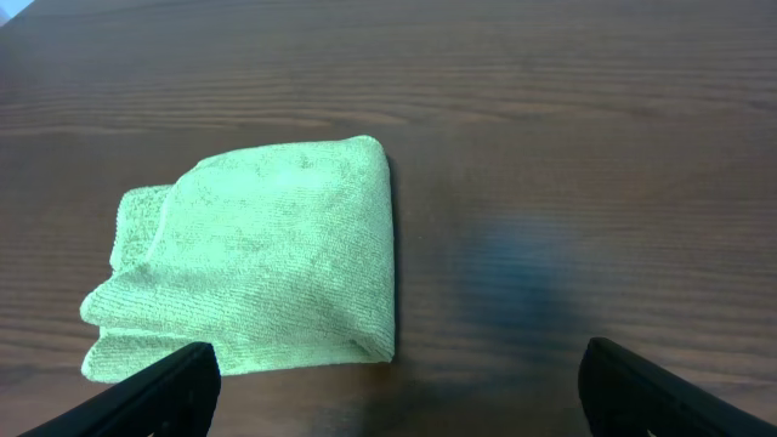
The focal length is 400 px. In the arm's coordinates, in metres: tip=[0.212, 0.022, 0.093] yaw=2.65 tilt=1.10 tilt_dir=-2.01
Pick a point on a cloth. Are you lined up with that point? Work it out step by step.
Cloth: at (254, 273)
Where the gripper would land if lowered vertically: (409, 429)
Offset right in the picture ≈ -0.072 m
Offset up in the picture ≈ 0.062 m
Picture right, in the arm's axes = (cos(yaw), sin(yaw)) = (cos(2.65), sin(2.65)) = (-0.882, 0.472)
Picture up, in the arm's axes = (-sin(yaw), cos(yaw)) = (-0.472, -0.882)
Move = offset right * picture right + offset up * picture up = -0.072 * (-0.882, 0.472) + 0.062 * (-0.472, -0.882) = (0.034, -0.089) m
Target = tip + move = (0.212, 0.022) + (0.034, -0.089) = (0.246, -0.067) m
Distance to move = sqrt(0.034^2 + (-0.089)^2) = 0.095 m
Lined up (within 0.02 m)? 0.095 >= 0.02, so no
